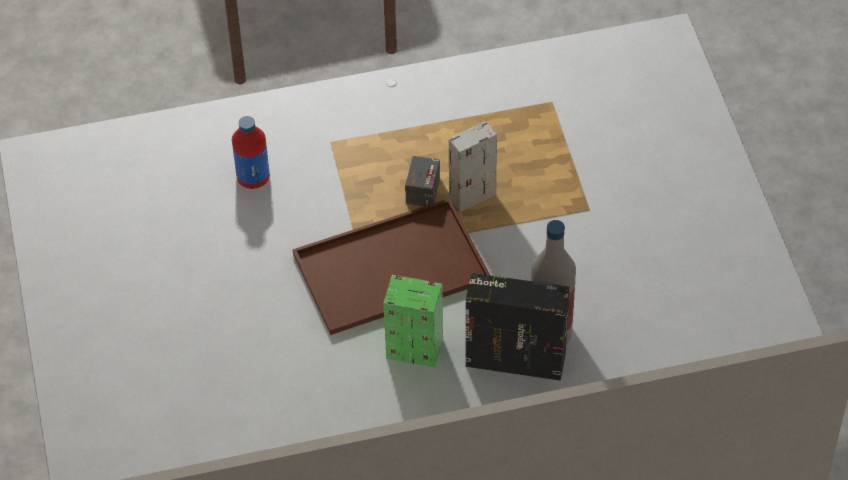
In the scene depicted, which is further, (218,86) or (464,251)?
(218,86)

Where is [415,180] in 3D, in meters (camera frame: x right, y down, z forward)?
(-0.016, -0.109, 4.071)

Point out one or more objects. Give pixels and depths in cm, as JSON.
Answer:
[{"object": "tray", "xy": [381, 252], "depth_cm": 403.5}]

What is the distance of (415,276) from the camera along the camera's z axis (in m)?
4.000

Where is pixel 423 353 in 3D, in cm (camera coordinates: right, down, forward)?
(-0.1, 19.7, 385.8)

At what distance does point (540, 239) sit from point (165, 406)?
749mm

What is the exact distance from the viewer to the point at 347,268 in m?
4.014

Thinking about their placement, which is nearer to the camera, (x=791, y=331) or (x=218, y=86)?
(x=791, y=331)

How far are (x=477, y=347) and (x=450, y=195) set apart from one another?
380 millimetres

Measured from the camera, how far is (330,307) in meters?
3.961

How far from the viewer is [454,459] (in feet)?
12.265

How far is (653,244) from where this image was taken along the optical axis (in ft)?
13.260

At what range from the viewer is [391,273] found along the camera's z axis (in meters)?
4.005

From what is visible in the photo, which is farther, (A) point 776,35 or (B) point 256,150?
(A) point 776,35

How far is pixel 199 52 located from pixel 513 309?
198.7 cm

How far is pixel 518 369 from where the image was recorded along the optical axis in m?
3.859

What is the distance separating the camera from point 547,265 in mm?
3740

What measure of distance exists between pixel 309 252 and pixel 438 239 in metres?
0.236
